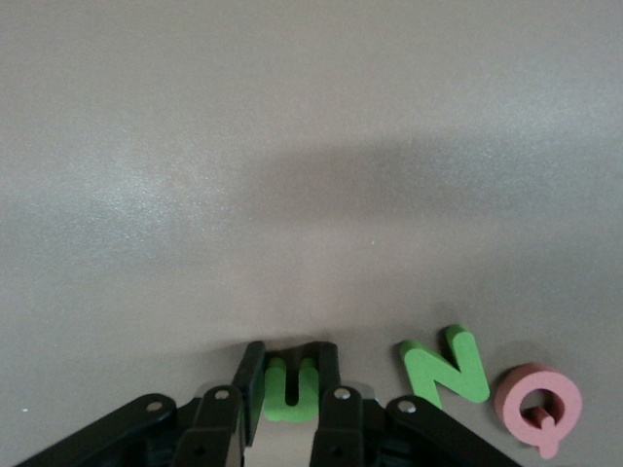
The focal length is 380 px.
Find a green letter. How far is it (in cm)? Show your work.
Location: (429, 369)
Edges: (410, 381), (480, 359)
Size in the image = sqrt((480 - 410)^2 + (381 - 359)^2) = 73 px
Actual size: about 3.0 cm
Distance from the camera = focal length * actual size / size in the image = 380 * 3.0 / 73 = 15.6 cm
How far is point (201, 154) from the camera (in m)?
0.15
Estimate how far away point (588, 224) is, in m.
0.15
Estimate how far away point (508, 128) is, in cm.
14.9
